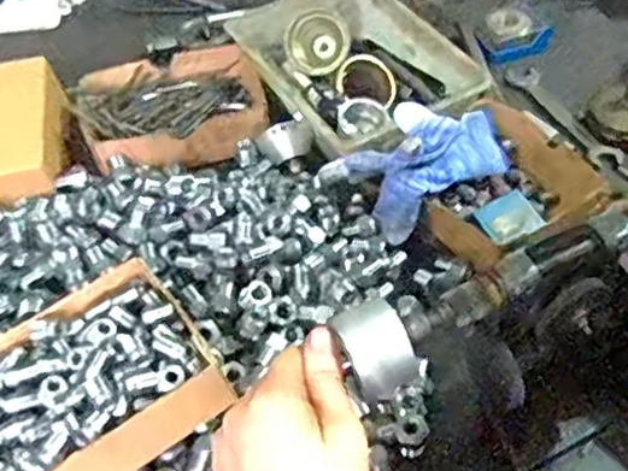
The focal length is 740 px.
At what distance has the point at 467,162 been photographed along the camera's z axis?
652mm

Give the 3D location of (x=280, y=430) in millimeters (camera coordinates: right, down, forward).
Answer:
(-14, 88, 335)

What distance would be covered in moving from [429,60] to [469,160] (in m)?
0.16

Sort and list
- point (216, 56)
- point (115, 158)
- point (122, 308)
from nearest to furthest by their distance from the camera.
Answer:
point (122, 308)
point (115, 158)
point (216, 56)

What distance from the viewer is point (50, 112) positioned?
0.74 m

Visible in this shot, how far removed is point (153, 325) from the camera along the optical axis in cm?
48.7

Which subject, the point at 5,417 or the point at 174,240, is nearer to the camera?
the point at 5,417

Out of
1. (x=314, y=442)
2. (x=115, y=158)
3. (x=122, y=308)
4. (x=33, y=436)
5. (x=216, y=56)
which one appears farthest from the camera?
(x=216, y=56)

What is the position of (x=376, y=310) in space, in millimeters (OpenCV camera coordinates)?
(32, 38, 372)

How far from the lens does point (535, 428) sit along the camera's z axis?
503 millimetres

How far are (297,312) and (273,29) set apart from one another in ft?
1.24

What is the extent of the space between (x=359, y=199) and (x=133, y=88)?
10.88 inches

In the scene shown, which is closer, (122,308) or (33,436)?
(33,436)

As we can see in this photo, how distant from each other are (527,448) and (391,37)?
19.19 inches

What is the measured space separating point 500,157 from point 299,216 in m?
0.19

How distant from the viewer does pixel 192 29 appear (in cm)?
86.2

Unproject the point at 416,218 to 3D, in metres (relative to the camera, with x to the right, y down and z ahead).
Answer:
(0.089, -0.014, 0.627)

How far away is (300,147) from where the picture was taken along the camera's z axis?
0.71 metres

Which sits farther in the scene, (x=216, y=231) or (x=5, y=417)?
(x=216, y=231)

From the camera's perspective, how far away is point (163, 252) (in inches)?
24.62

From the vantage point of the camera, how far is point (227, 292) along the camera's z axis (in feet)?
1.88

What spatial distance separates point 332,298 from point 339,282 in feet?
0.06

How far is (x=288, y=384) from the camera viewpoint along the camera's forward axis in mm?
342
